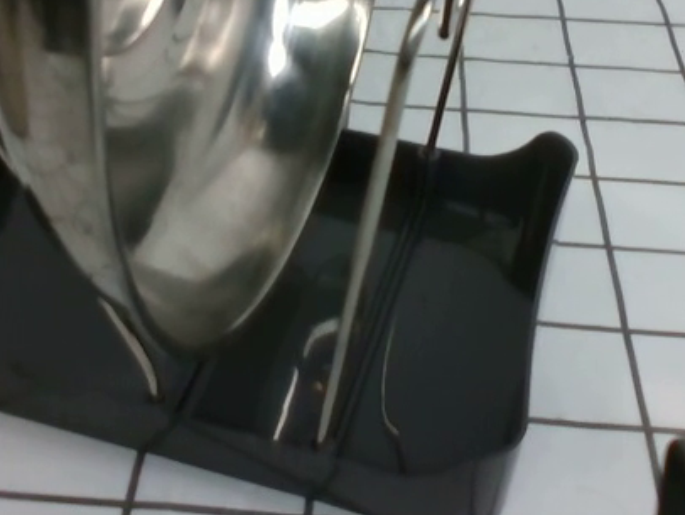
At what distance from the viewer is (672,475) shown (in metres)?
0.114

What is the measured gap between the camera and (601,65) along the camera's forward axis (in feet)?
1.522

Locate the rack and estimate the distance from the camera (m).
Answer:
(466,318), 0.342 m

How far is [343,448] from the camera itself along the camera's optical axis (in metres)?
0.300

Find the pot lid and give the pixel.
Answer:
[188,65]

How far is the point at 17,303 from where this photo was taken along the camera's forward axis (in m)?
0.334

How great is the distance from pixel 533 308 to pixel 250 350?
9.5cm

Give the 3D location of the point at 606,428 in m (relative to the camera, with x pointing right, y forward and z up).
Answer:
(0.081, 0.318, -0.052)

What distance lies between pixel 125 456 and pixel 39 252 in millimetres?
90

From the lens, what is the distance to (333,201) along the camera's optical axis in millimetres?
380

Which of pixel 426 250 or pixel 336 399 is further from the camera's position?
pixel 426 250

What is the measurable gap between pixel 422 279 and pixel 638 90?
0.531 ft

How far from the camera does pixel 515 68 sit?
1.497 feet

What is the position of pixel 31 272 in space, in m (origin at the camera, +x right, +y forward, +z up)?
(-0.105, 0.344, -0.005)

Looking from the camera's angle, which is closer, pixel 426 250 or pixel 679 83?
pixel 426 250

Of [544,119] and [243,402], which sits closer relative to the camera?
[243,402]

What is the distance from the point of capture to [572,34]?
479mm

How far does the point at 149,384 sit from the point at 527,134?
0.198 metres

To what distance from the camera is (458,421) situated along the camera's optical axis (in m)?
0.311
